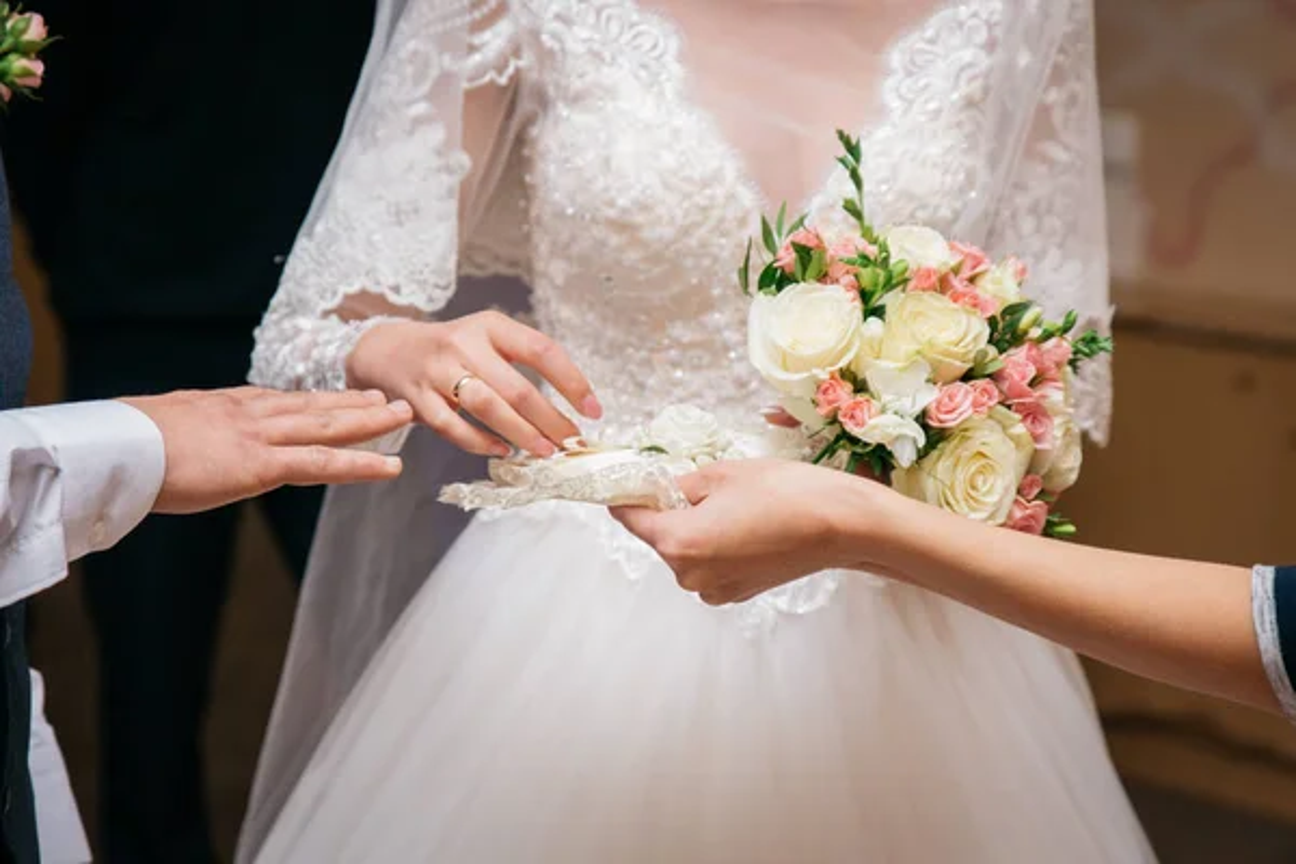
How far back is point column 420, row 346 relative to the shirt cuff near column 100, row 469, as seen by the camera? A rough figure will do. Tell me briefly.
Answer: It's 1 ft farther away.
What is the distance between point column 52, row 482 and the lace ring pillow near column 623, row 467, measured point to point? A rough figure will do. Tell me briefly.
Answer: About 1 ft, straight-line.
depth from camera for the lace ring pillow
A rough figure will do. Tell me briefly.
Answer: Roughly 5 ft from the viewpoint.
Can you estimate how far the bridal bouquet near column 921, row 366 is from point column 672, row 608? A rough figure will do. Tell me briefly.
Answer: Roughly 1 ft.
What's the 3D distance point column 420, row 346 to the shirt cuff near column 100, row 469? A rough figure will do. Tell me briefly.
Answer: About 1 ft, straight-line.
Need the farther of point column 955, row 139 and the bridal bouquet near column 921, row 366 from the camera. Tell me briefly.
Answer: Point column 955, row 139.
